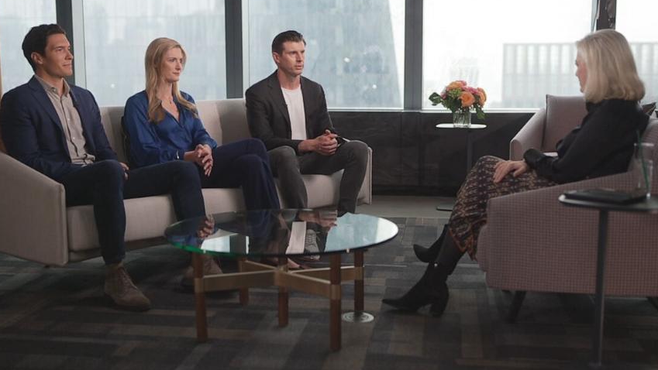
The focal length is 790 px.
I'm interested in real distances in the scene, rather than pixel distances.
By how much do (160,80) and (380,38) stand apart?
2.86 meters

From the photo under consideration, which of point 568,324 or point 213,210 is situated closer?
point 568,324

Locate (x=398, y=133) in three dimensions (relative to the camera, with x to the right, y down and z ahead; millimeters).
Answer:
(557, -411, 6326)

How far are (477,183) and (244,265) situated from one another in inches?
40.7

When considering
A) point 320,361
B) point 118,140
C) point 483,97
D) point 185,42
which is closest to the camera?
point 320,361

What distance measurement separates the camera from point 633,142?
2.91 m

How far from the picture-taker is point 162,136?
409 cm

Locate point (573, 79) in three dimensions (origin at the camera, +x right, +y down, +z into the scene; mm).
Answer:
(1945, -843, 6312)

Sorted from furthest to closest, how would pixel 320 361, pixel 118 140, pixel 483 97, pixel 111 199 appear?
pixel 483 97 → pixel 118 140 → pixel 111 199 → pixel 320 361

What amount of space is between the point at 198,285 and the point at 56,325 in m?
0.66

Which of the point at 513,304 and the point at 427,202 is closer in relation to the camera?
the point at 513,304

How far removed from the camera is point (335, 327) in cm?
285

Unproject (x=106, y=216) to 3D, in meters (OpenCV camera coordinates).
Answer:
(-0.95, 0.13, 3.37)

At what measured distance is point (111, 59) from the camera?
6996mm

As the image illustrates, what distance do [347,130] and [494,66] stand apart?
129 centimetres

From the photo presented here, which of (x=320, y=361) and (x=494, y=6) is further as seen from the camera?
(x=494, y=6)

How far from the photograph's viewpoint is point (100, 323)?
125 inches

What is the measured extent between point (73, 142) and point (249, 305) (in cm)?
115

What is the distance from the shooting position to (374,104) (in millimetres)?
6625

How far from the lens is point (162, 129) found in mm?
4064

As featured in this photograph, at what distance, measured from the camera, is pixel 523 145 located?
511 cm

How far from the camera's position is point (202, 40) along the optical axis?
22.3 feet

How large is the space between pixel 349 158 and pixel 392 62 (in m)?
2.32
